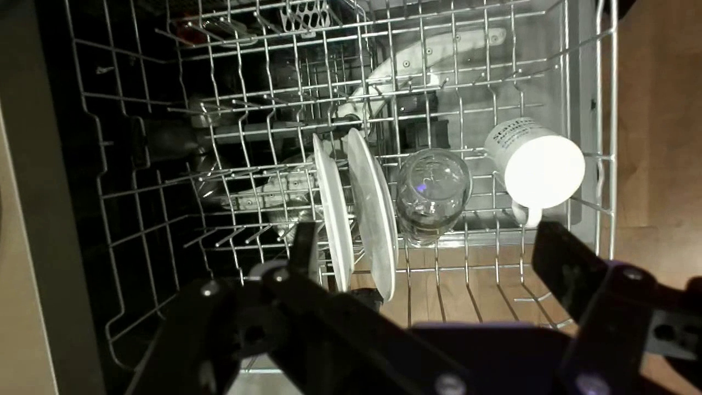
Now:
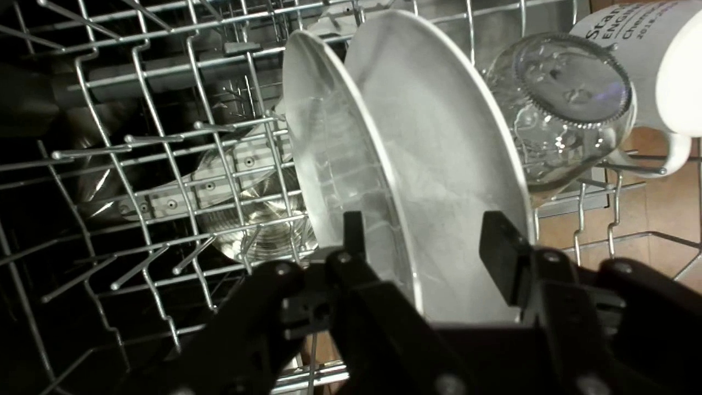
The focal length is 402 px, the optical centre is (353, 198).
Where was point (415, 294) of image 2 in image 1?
[339, 265]
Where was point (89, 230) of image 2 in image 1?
[204, 212]
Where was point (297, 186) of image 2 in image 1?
[320, 202]
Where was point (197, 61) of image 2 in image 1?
[271, 129]
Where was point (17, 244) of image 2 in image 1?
[170, 215]
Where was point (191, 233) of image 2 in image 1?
[258, 222]
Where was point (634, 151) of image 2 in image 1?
hidden
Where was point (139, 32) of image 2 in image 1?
[243, 106]
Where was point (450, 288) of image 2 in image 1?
[382, 271]
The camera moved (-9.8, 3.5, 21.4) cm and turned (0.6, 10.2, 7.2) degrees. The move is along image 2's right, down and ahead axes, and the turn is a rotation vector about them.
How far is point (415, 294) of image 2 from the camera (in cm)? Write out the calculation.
In image 1: (339, 265)
Lens distortion: small
With the camera's turn undone = (339, 265) rotated by (-0.6, -10.2, -7.2) degrees = (275, 277)
Disparity in x = 275 − 415 = -140 px
Pixels from centre = 275 − 353 = -78 px
Depth = (focal length × move right − pixels from centre × move ahead) / disparity = (402 × (-9.8) − (-78) × 21.4) / (-140) = (-3939.6 − (-1669.2)) / (-140) = -2270.4 / (-140) = 16.2 cm
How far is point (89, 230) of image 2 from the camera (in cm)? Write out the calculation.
In image 1: (204, 212)
Lens distortion: small
With the camera's turn undone = (204, 212) rotated by (-0.6, -10.2, -7.2) degrees = (120, 243)
Disparity in x = 120 − 89 = 31 px
Pixels from centre = 120 − 353 = -233 px
Depth = (focal length × move right − pixels from centre × move ahead) / disparity = (402 × (-9.8) − (-233) × 21.4) / 31 = (-3939.6 − (-4986.2)) / 31 = 1046.6 / 31 = 33.8 cm
